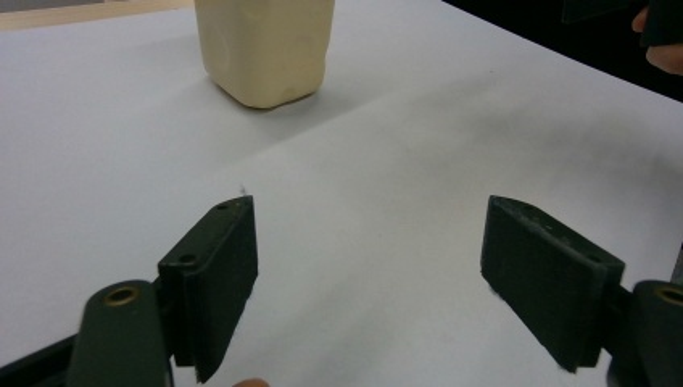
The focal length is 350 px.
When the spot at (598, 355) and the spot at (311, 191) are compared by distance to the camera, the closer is the spot at (598, 355).
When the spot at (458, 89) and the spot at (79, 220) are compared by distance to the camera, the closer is the spot at (79, 220).
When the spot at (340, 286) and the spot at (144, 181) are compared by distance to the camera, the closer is the spot at (340, 286).
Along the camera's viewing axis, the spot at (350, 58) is 38.1 cm out.
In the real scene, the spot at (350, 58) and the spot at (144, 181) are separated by 25.3 cm, point to point.
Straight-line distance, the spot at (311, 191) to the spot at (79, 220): 13.2 cm.
